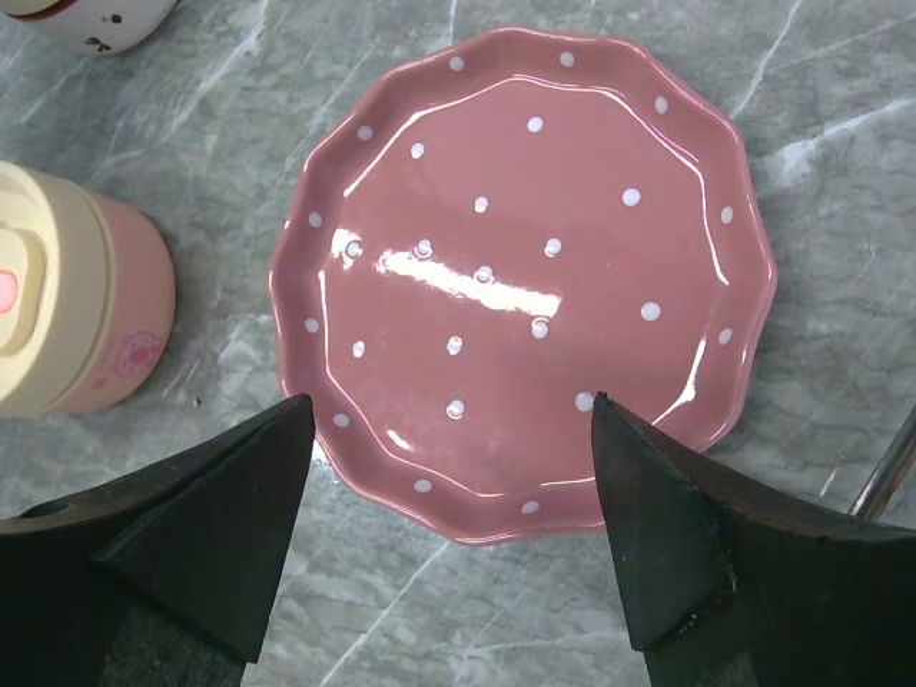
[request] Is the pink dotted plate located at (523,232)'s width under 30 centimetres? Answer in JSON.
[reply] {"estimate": true}
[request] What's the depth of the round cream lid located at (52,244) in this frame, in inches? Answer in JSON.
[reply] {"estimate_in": 9.2}
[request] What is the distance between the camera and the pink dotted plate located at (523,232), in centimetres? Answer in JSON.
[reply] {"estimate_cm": 22.4}
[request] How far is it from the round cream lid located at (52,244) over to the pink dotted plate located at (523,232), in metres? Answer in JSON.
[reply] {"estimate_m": 0.197}
